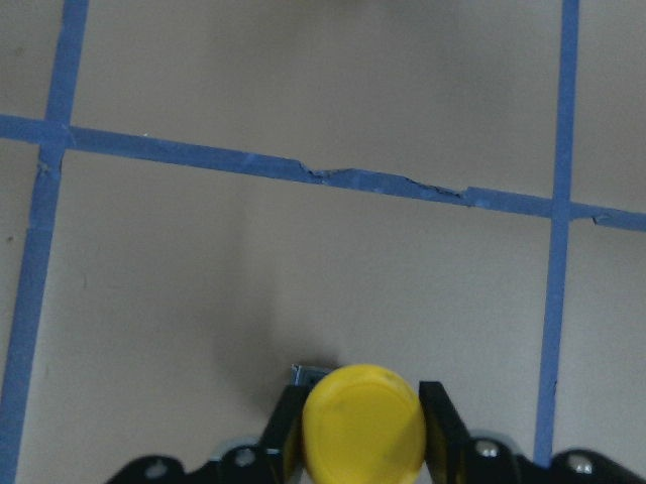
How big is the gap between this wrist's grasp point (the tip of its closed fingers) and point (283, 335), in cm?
6.2

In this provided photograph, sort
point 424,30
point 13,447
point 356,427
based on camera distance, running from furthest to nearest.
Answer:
point 424,30, point 13,447, point 356,427

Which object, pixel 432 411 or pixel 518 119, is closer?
pixel 432 411

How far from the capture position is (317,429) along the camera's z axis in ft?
0.440

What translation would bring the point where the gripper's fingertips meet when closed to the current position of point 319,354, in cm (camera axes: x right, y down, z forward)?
(-1.4, -0.7, 5.3)

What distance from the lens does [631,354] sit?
0.242 m

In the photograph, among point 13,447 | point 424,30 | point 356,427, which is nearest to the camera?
point 356,427

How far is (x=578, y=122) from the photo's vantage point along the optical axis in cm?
24.1

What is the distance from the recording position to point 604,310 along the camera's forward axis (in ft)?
0.787

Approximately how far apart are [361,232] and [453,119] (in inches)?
2.85

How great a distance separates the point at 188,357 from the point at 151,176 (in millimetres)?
80

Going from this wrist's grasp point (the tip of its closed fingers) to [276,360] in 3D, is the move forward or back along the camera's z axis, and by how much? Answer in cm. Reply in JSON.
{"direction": "forward", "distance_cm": 5.0}

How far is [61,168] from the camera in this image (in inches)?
7.74

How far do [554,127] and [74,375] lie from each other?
0.253 meters

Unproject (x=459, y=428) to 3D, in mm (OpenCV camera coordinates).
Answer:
(36, 49, 125)

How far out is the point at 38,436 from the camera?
7.57 inches

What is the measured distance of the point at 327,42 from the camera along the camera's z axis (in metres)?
0.219

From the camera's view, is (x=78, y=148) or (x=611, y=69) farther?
(x=611, y=69)

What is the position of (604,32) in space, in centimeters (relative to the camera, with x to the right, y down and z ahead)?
(14.7, -11.1, 24.5)

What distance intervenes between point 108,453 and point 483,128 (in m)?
0.226

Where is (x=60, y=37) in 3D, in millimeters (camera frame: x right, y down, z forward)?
(-112, -88, 198)

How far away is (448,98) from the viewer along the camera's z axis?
9.00 inches

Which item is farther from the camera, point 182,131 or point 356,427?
point 182,131

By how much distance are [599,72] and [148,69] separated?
0.735 feet

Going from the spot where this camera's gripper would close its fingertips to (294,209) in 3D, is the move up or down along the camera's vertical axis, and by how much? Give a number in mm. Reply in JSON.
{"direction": "up", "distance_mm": 74}

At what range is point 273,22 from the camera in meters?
0.214

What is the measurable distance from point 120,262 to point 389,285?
120 mm
